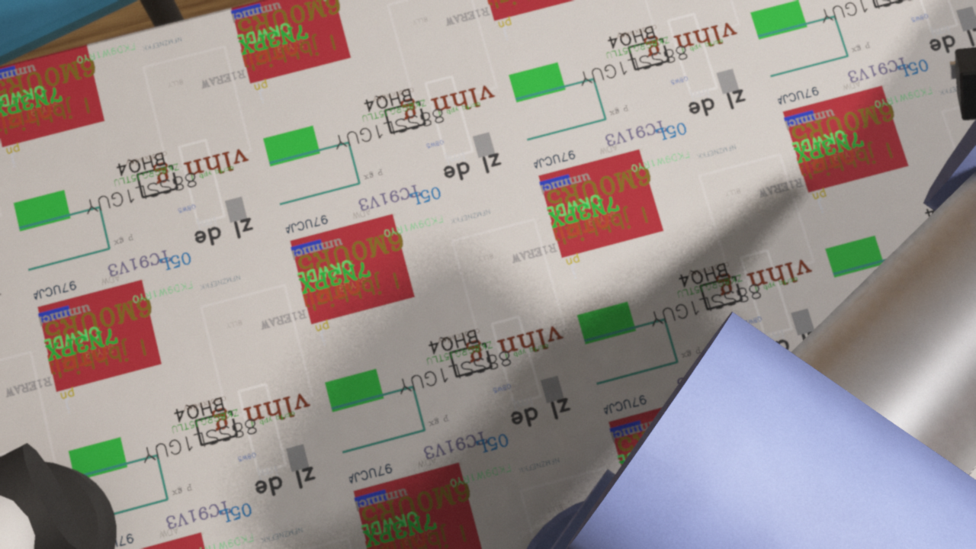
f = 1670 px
* **3D distance between the surface at (x=14, y=499) and the surface at (x=639, y=536) (inches):** 18.0
* **extra camera distance the surface at (x=42, y=264) compared to the surface at (x=688, y=444) (inches):** 20.9
* **range to the surface at (x=962, y=294) (inches):** 23.6
